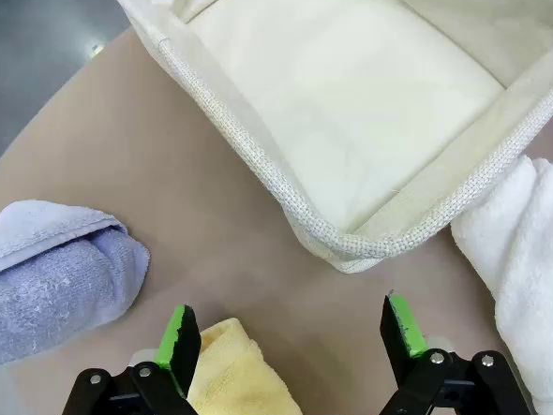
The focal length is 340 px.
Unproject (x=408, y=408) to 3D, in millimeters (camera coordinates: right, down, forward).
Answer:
(34, 52, 72)

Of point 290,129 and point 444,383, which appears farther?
point 290,129

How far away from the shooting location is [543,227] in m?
0.145

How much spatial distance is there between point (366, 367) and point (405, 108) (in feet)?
0.652

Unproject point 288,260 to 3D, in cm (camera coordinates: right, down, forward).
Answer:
(0.9, 3.9, 24.6)

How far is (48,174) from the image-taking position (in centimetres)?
29.3

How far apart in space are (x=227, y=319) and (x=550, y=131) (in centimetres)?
31.3

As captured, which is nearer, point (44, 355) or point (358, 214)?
point (358, 214)

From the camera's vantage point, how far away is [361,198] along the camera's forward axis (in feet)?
0.777

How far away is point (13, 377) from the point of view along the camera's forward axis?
0.275 metres

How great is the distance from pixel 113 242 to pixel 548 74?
0.975 feet

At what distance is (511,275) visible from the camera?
0.526 feet

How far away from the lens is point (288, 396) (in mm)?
209

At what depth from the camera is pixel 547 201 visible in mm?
148

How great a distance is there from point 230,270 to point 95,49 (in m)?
1.706

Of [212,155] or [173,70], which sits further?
[212,155]

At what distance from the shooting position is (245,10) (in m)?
0.273
